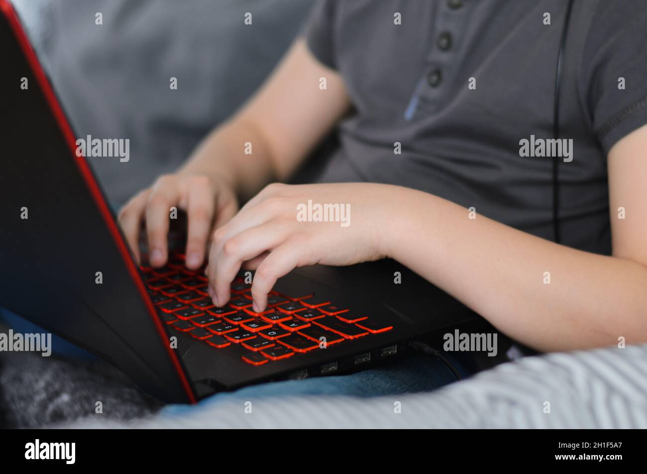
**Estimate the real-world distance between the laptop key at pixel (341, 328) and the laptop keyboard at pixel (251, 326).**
6.3 cm

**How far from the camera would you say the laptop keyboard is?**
73.6 cm

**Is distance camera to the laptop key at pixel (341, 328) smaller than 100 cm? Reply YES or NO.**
YES

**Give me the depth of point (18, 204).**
61.5 cm

